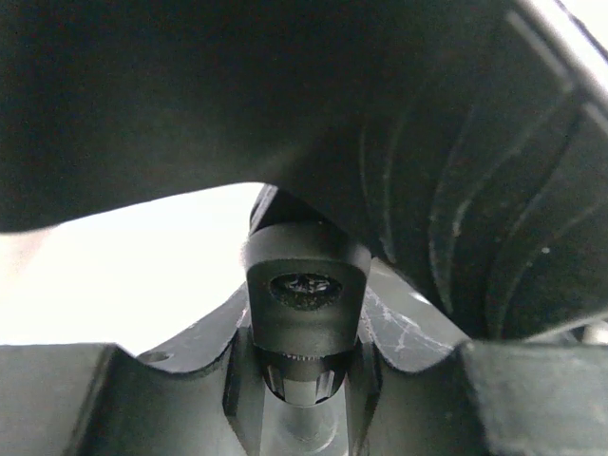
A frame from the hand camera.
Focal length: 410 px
What depth does the camera see the spot at (242, 348) at? Answer: 7.9 cm
In this image, which is closer: the spot at (419, 181) or the spot at (264, 338)? Answer: The spot at (419, 181)
Can you tell how far the spot at (265, 160) is from the camera? Answer: 6.2 cm
Where along the depth axis is the spot at (158, 288), counting from the camera? Answer: 35.9 cm
